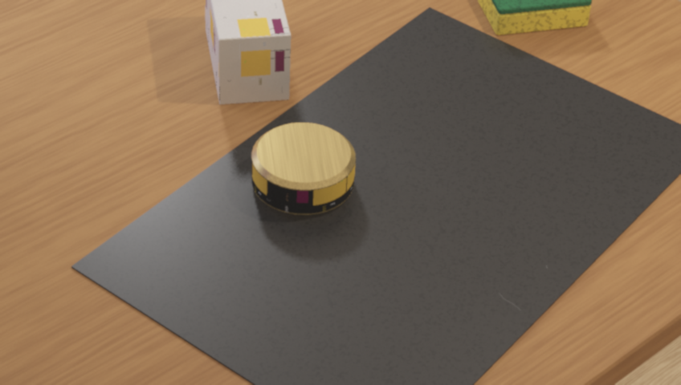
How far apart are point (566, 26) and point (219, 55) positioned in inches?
13.94

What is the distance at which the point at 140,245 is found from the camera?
1189 mm

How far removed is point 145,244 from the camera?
46.86 inches

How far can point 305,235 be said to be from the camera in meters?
1.206

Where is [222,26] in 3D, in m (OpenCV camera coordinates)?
(-0.101, -0.144, 1.300)

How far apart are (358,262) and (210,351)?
0.487 feet

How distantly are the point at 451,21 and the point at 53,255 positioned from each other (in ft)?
1.555

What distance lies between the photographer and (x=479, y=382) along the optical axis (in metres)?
1.099

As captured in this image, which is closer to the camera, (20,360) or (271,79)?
(20,360)

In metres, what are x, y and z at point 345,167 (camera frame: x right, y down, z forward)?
(0.004, -0.020, 1.218)

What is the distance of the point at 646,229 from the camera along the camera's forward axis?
1232mm

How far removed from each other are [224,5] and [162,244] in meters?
0.248

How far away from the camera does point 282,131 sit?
1.249 m

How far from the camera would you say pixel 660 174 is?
50.53 inches

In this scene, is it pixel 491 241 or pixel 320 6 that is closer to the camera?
pixel 491 241

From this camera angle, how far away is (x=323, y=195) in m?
1.209

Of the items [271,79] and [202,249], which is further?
[271,79]
